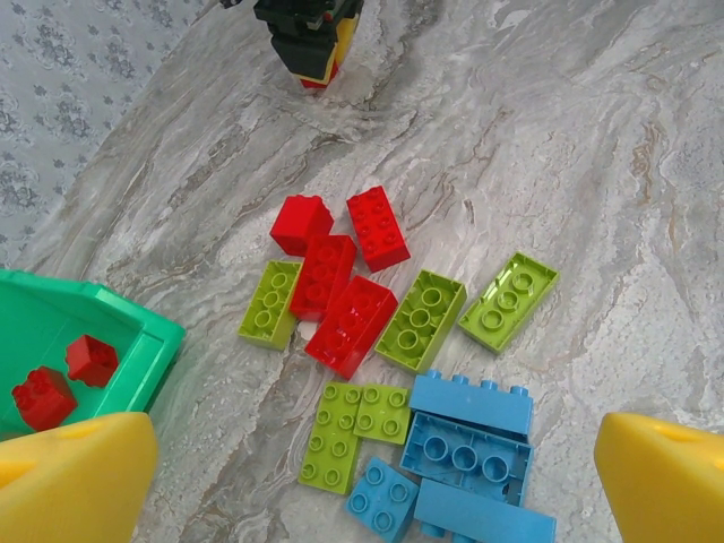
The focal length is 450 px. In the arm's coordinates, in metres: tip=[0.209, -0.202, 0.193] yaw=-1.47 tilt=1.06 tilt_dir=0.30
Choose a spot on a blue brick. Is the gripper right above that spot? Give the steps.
Blue brick: at (487, 464)
Spot straight below the gripper: (481, 505)
Gap right in the image ~ 0.003 m
Gap up in the image ~ 0.020 m
Image right, in the arm's axes = (cos(yaw), sin(yaw)) = (cos(-1.47), sin(-1.47)) = (0.101, -0.995)
Image up, in the arm's axes = (-sin(yaw), cos(yaw)) = (0.995, 0.101)
Move = gap right * image right + gap up * image up = 0.003 * (0.101, -0.995) + 0.020 * (0.995, 0.101) = (0.020, -0.001) m
New position = tip + move = (0.209, -0.202) + (0.020, -0.001) = (0.229, -0.203) m
Length of the move = sqrt(0.020**2 + (-0.001)**2) = 0.02002 m
Lined up (within 0.02 m)? 0.02002 >= 0.02, so no
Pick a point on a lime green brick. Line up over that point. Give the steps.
Lime green brick: at (493, 319)
Spot straight below the gripper: (481, 505)
Gap right in the image ~ 0.018 m
Gap up in the image ~ 0.106 m
Image right, in the arm's axes = (cos(yaw), sin(yaw)) = (cos(-1.47), sin(-1.47)) = (0.101, -0.995)
Image up, in the arm's axes = (-sin(yaw), cos(yaw)) = (0.995, 0.101)
Move = gap right * image right + gap up * image up = 0.018 * (0.101, -0.995) + 0.106 * (0.995, 0.101) = (0.107, -0.007) m
New position = tip + move = (0.209, -0.202) + (0.107, -0.007) = (0.316, -0.209) m
Length of the move = sqrt(0.107**2 + (-0.007)**2) = 0.107 m
Lined up already (within 0.02 m)? 0.107 >= 0.02, so no
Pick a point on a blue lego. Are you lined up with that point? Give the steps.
Blue lego: at (380, 502)
Spot straight below the gripper: (481, 505)
Gap right in the image ~ -0.055 m
Gap up in the image ~ 0.004 m
Image right, in the arm's axes = (cos(yaw), sin(yaw)) = (cos(-1.47), sin(-1.47)) = (0.101, -0.995)
Image up, in the arm's axes = (-sin(yaw), cos(yaw)) = (0.995, 0.101)
Move = gap right * image right + gap up * image up = -0.055 * (0.101, -0.995) + 0.004 * (0.995, 0.101) = (-0.002, 0.055) m
New position = tip + move = (0.209, -0.202) + (-0.002, 0.055) = (0.207, -0.147) m
Length of the move = sqrt((-0.002)**2 + 0.055**2) = 0.055 m
Lined up (within 0.02 m)? 0.055 >= 0.02, so no
